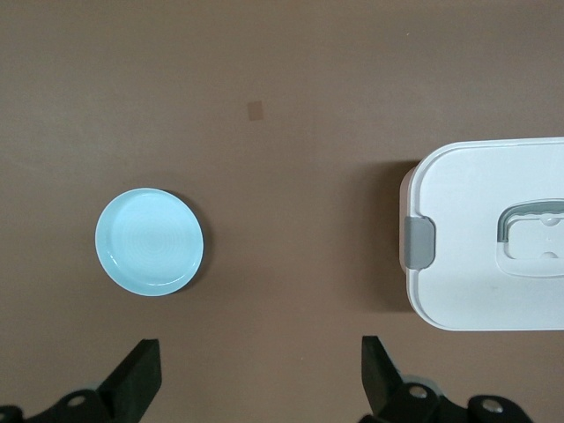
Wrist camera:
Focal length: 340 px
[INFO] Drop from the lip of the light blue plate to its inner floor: 1.3 centimeters
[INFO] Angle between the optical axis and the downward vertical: 8 degrees
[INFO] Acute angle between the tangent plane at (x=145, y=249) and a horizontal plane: 2 degrees
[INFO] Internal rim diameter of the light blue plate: 17.0 centimeters
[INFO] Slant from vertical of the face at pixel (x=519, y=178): 87 degrees
